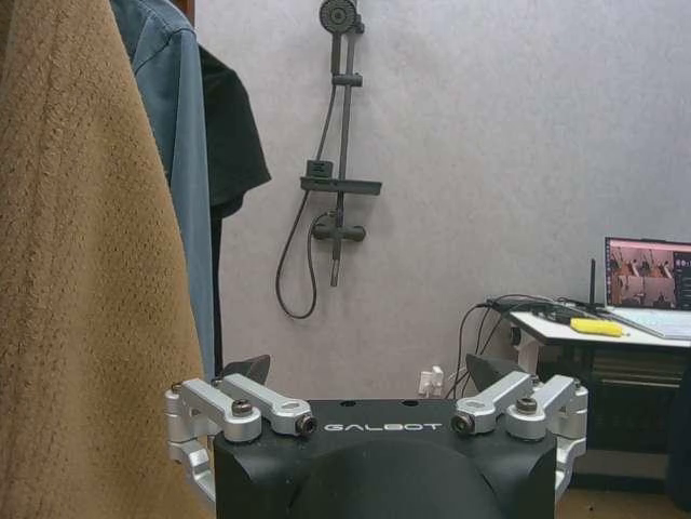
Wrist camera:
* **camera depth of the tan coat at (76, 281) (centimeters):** 21.6
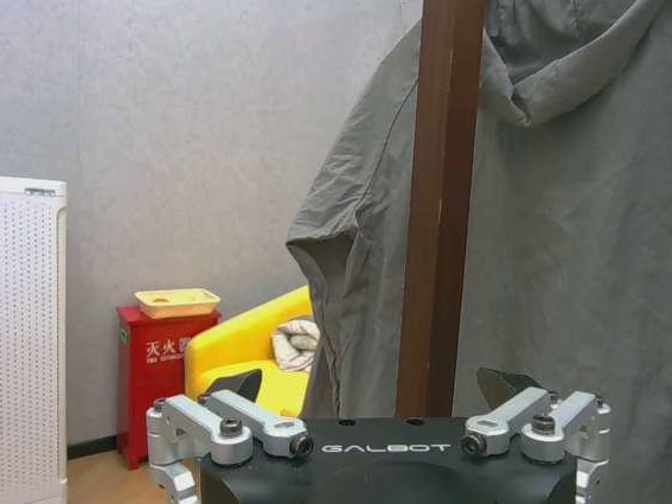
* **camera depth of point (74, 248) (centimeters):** 163.8
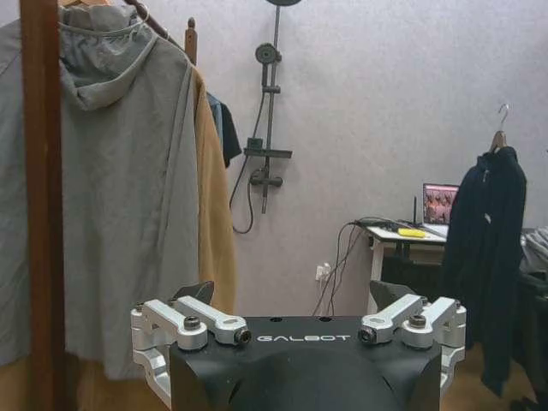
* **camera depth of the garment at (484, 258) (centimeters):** 108.4
